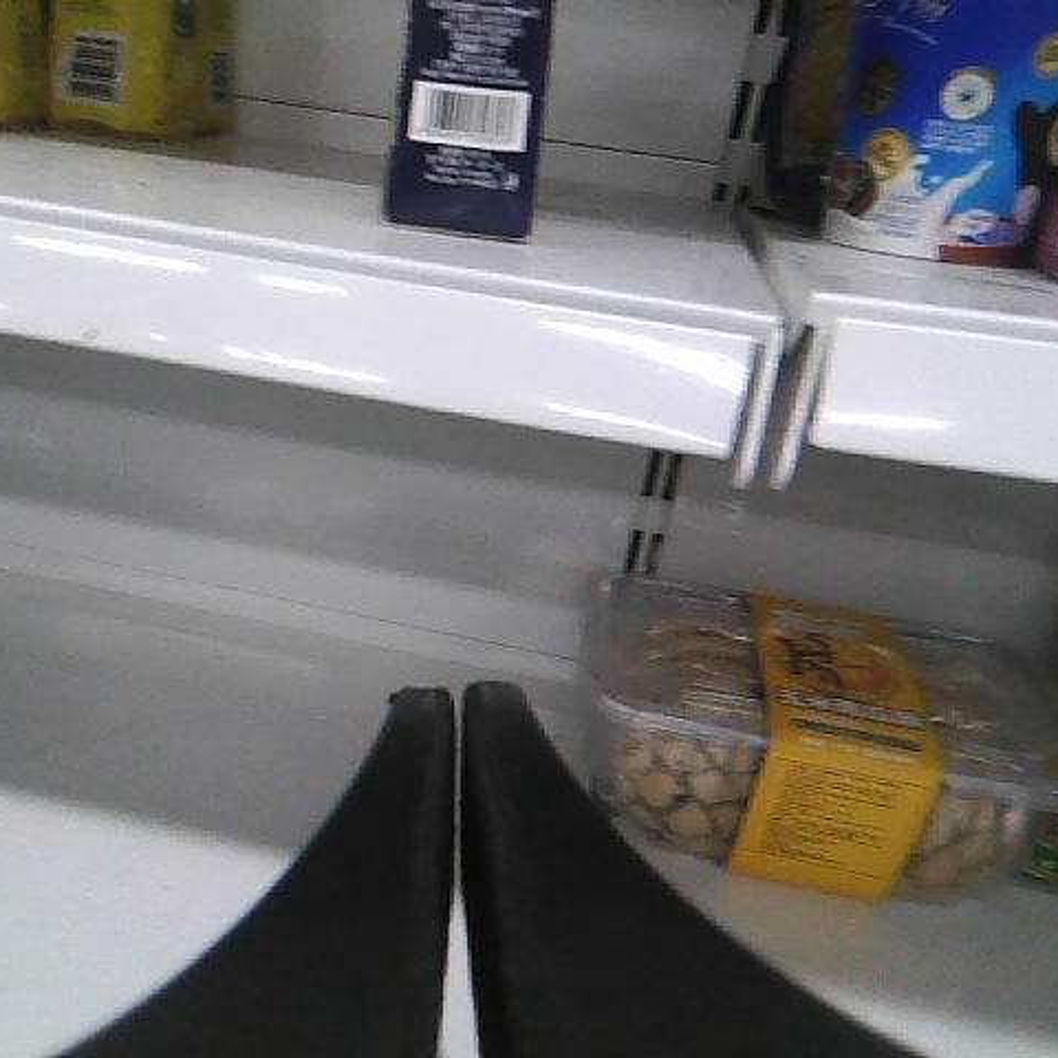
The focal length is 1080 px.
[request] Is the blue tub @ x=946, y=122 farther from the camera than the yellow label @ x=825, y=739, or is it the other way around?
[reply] The yellow label
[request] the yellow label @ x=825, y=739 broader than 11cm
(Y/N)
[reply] N
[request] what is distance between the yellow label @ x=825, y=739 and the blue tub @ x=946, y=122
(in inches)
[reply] Around 10.1in
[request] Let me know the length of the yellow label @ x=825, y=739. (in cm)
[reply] Around 14.5cm
